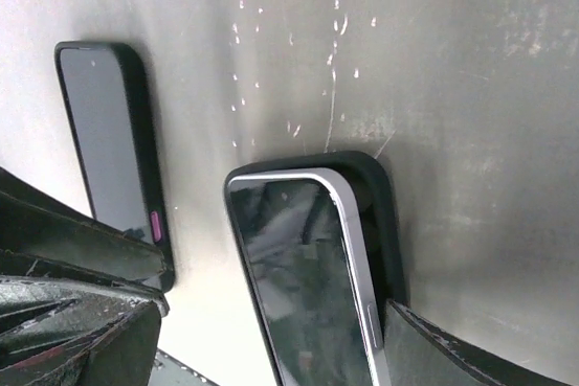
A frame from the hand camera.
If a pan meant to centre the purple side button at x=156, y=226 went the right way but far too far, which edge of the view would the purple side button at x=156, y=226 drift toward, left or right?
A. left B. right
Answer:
B.
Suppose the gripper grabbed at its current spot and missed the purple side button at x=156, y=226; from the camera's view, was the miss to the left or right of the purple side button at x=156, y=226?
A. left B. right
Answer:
B.
